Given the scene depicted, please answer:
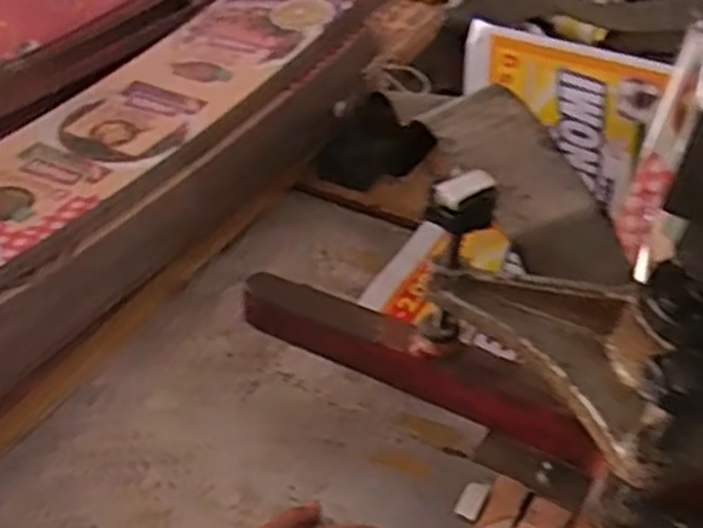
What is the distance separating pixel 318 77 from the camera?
71.8 centimetres

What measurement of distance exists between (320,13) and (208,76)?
129mm

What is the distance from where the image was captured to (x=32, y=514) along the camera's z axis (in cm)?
43.9

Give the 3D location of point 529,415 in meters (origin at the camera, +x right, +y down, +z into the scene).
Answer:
(0.098, 0.086, 0.435)

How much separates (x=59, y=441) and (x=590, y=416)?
0.326 m

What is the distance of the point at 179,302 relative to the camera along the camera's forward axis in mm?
594

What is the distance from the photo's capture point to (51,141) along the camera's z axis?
23.92 inches

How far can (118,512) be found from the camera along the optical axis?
0.447 meters

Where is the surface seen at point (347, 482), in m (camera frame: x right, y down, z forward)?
(-0.004, 0.138, 0.476)

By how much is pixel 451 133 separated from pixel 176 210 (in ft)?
0.709

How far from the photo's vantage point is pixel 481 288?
40.1 centimetres

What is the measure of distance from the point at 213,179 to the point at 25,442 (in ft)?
0.826

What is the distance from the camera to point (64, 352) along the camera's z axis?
531 mm

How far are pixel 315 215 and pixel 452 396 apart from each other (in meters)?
0.280

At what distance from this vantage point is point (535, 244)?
0.438 meters

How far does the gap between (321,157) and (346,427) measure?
0.309 metres

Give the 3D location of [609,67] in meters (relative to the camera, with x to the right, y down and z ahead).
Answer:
(0.182, -0.135, 0.606)

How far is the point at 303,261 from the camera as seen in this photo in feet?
2.082
